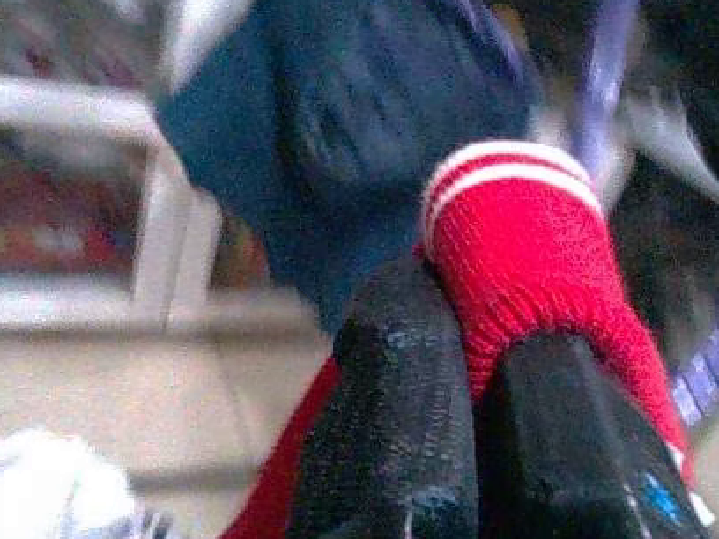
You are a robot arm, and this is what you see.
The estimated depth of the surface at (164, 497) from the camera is 99.6 centimeters.
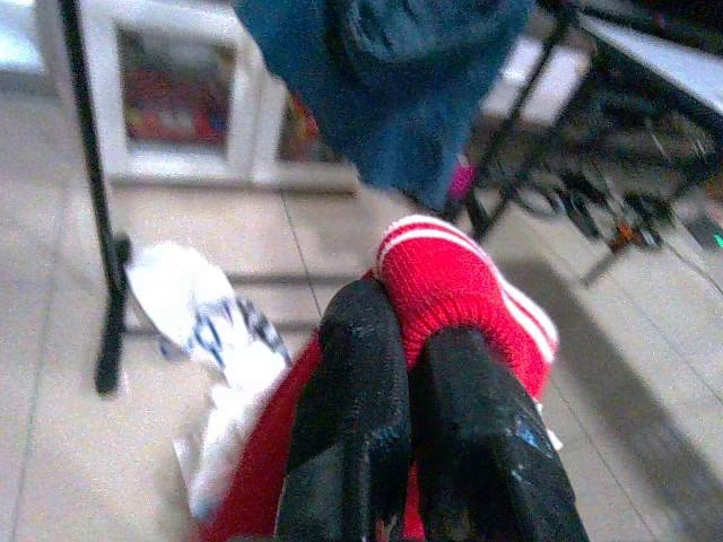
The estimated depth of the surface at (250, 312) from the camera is 91.6 centimeters.
